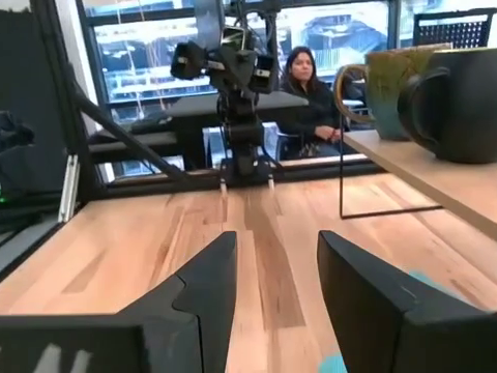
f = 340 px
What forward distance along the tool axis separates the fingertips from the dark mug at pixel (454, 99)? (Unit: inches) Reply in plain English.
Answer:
To be level with the dark mug at pixel (454, 99), the gripper must still advance 8.7 inches.
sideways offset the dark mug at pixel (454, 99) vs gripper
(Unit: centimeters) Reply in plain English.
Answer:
Compared with the fingertips, the dark mug at pixel (454, 99) sits off to the side by 17.8 centimeters to the right.
